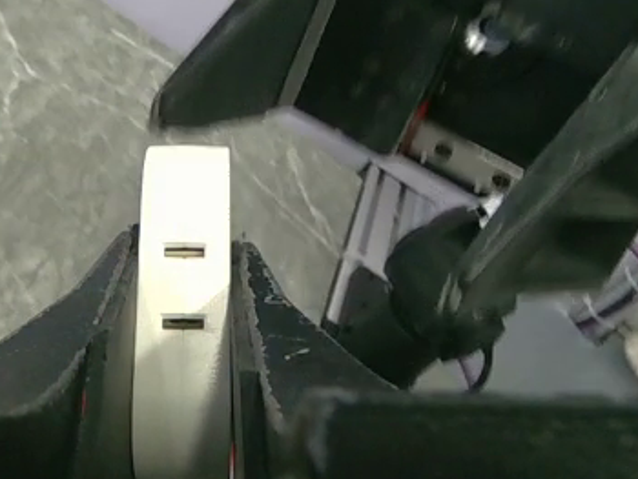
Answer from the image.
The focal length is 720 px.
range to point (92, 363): 3 in.
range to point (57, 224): 19 in.
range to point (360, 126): 9 in.
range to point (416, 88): 9 in.
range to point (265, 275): 5 in.
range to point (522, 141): 9 in.
